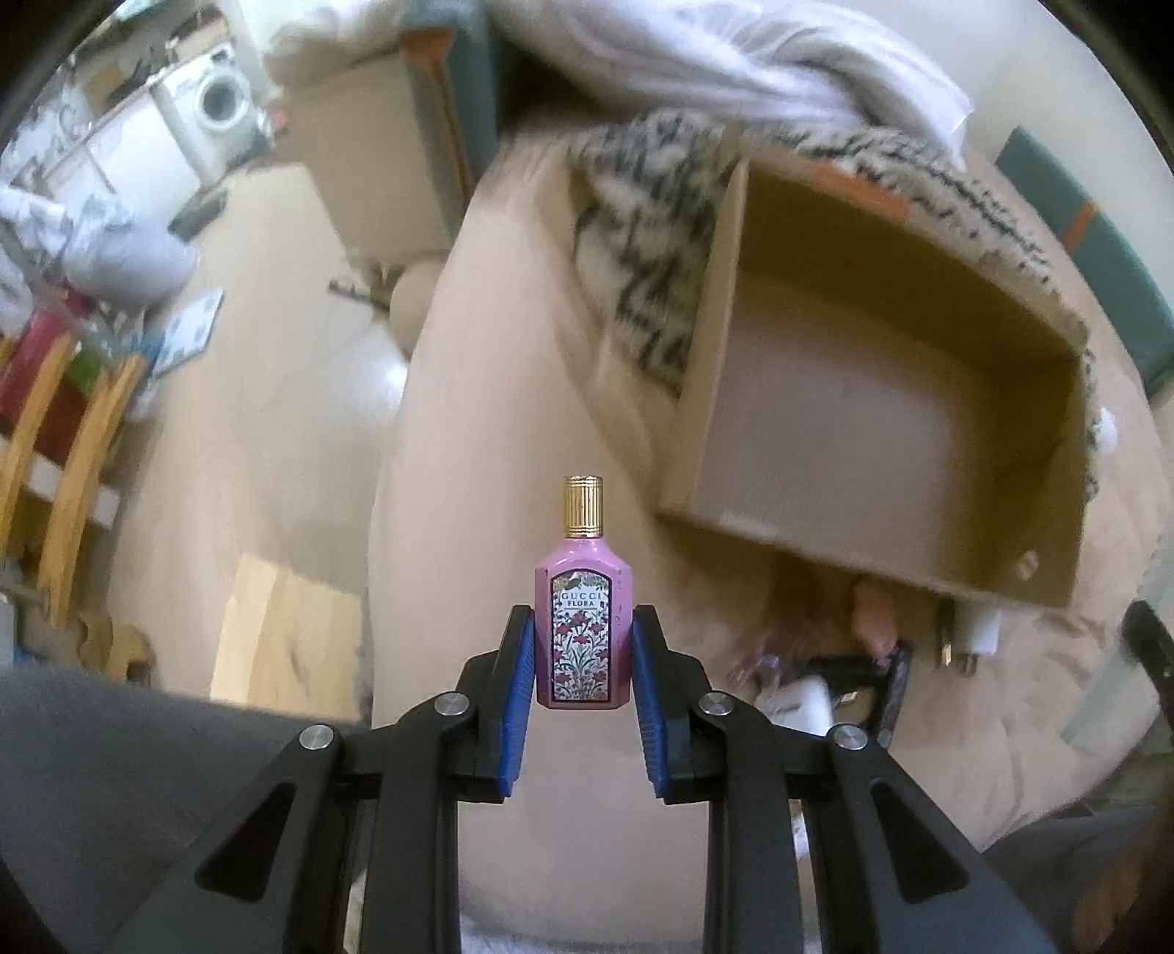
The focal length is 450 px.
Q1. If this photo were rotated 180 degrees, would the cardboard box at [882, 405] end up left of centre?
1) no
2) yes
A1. 2) yes

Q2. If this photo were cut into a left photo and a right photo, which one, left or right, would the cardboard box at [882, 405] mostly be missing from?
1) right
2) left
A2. 2) left

